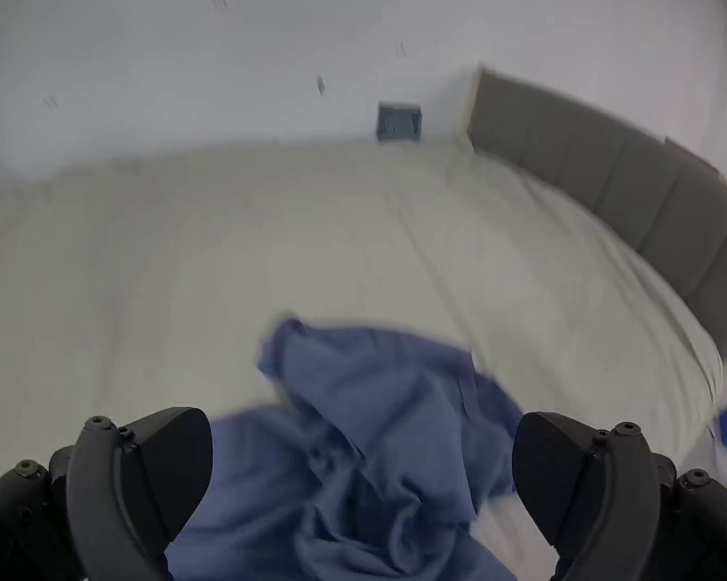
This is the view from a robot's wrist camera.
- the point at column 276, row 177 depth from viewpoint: 27 inches
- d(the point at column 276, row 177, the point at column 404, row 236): 14 inches
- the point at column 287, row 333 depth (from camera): 14 inches
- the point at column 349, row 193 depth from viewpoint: 25 inches
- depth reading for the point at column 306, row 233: 20 inches
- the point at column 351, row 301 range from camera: 16 inches
